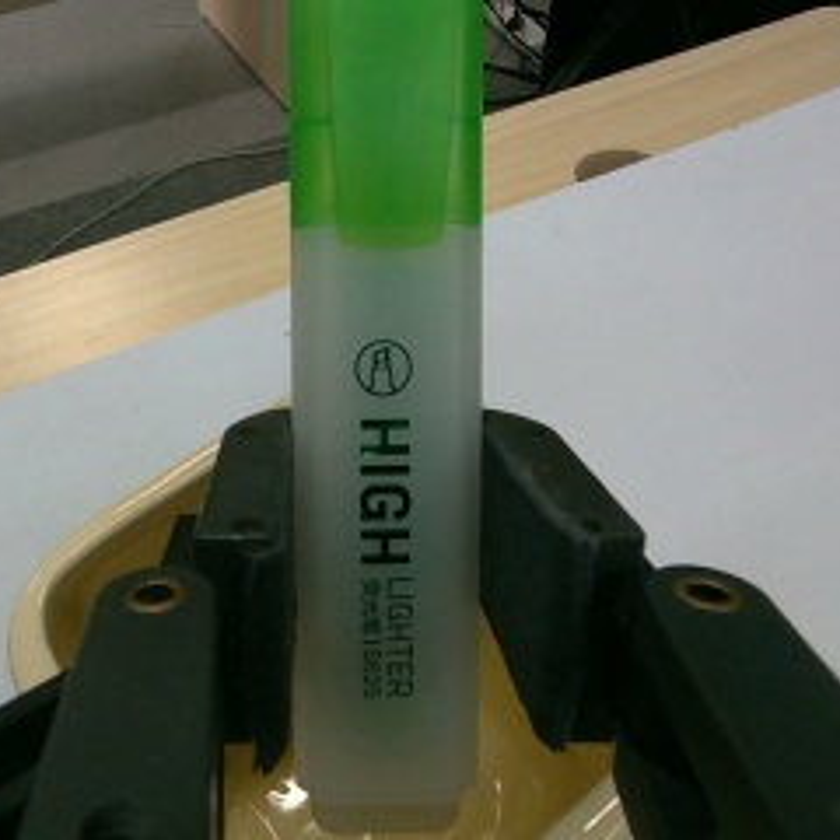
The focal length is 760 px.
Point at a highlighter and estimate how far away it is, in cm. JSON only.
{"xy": [386, 54], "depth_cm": 8.4}
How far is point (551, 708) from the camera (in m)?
0.080
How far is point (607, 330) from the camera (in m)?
0.303
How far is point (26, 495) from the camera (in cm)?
26.7
